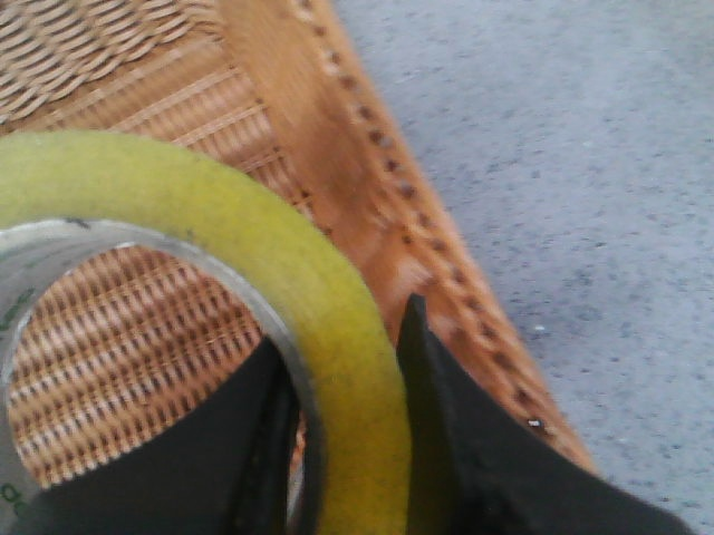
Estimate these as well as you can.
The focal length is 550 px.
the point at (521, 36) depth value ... 26.9 cm
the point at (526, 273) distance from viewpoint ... 24.5 cm
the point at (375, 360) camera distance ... 9.7 cm
